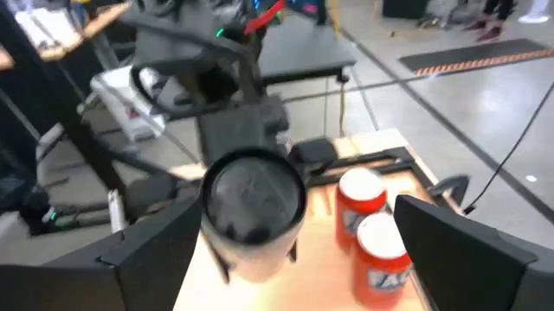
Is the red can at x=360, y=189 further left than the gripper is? No.
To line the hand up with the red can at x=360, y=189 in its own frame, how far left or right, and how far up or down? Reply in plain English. Move the gripper 9.9cm right and 10.8cm down.
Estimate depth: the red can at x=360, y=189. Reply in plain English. About 35.3cm.
